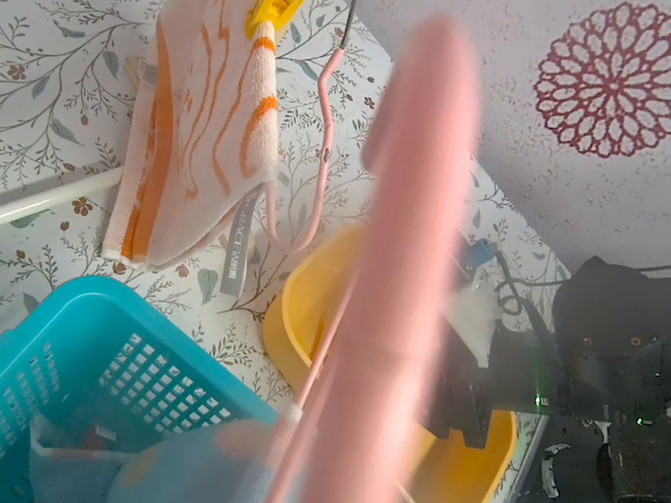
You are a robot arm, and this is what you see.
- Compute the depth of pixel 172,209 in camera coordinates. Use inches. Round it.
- 15 in.
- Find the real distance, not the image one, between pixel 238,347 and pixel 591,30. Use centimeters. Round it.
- 55 cm.
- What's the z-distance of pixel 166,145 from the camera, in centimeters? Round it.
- 41 cm.
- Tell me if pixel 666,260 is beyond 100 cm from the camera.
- No.
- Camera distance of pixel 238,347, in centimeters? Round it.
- 43 cm.
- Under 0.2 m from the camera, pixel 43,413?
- No.
